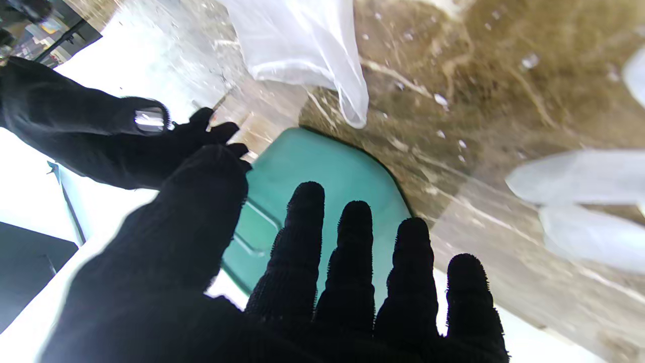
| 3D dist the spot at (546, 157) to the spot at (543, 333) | 45.5 centimeters. |
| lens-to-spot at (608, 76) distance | 8.1 centimeters. |
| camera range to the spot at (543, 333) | 42.4 centimeters. |
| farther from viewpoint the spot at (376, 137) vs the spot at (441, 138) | The spot at (376, 137). |
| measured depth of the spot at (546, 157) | 12.2 centimeters. |
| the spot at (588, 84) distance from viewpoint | 8.7 centimeters. |
